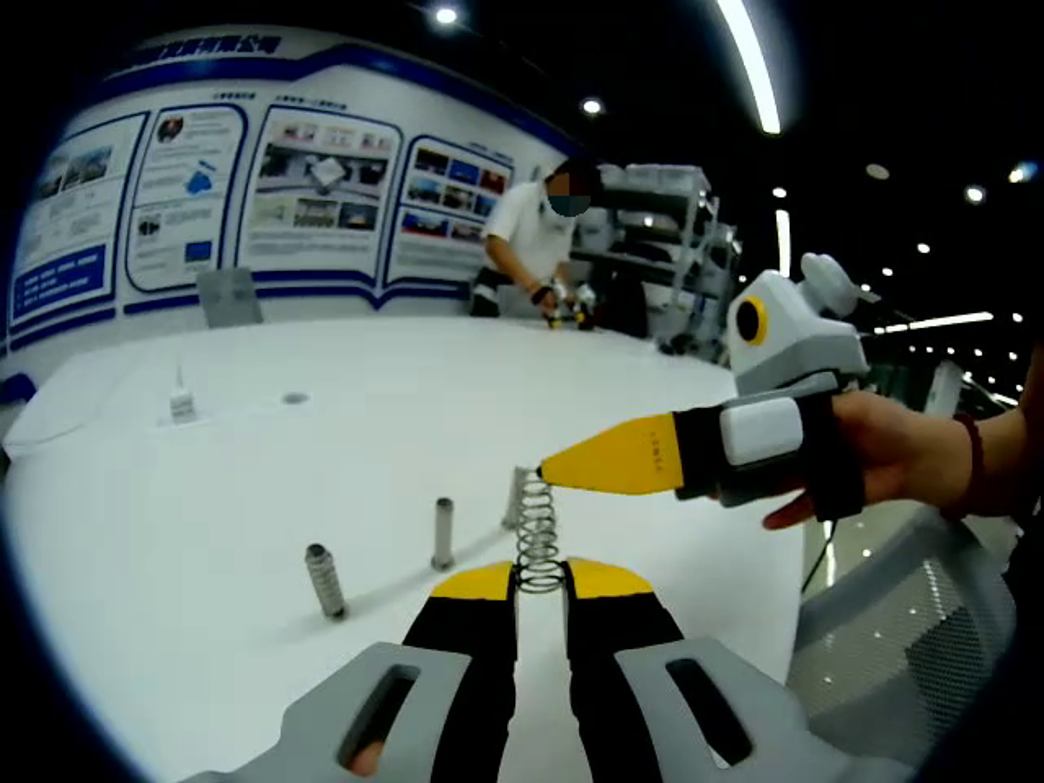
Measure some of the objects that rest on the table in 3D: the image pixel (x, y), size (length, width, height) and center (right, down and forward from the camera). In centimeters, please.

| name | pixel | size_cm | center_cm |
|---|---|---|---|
| metal cylindrical peg | [320, 563] | [1.6, 0.7, 5.7] | [-11.0, 10.9, 14.8] |
| metal cylindrical peg | [442, 560] | [1.2, 1.2, 5.8] | [-5.2, 9.7, 21.2] |

